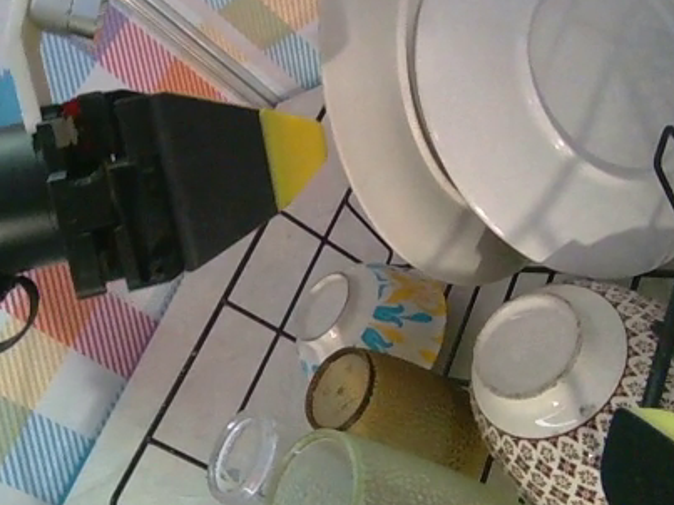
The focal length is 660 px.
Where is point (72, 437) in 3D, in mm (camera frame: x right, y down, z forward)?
(-339, 237, 832)

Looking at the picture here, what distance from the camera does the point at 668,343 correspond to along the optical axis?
0.225m

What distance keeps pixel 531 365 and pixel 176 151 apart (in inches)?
7.11

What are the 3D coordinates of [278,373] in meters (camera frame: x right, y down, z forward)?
(-0.053, 0.108, 0.595)

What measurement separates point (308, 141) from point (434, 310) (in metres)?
0.231

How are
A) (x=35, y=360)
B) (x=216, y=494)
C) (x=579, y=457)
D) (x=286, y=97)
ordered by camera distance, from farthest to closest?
(x=286, y=97) > (x=35, y=360) > (x=216, y=494) > (x=579, y=457)

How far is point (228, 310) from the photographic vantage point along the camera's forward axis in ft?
2.417

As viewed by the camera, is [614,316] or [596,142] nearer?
[614,316]

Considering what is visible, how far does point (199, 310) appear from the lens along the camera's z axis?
79.1 cm

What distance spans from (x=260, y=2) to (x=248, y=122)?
68.9 cm

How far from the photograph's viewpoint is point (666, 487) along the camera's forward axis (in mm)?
87

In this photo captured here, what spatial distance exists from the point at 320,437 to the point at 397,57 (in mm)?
176

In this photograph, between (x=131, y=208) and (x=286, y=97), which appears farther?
(x=286, y=97)

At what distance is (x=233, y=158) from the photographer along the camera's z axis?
214mm

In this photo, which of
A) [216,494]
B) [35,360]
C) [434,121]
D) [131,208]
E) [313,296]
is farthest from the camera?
[35,360]

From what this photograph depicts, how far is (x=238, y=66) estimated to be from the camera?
978 millimetres

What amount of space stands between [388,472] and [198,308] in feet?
1.846

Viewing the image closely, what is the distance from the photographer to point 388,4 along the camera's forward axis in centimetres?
30.6

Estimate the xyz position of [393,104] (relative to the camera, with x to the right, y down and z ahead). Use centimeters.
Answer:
(2.7, -7.1, 31.5)

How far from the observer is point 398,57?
1.020 ft

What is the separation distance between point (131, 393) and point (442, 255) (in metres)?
0.572

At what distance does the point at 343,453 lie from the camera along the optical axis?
0.271 metres

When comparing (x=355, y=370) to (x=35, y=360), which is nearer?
(x=355, y=370)
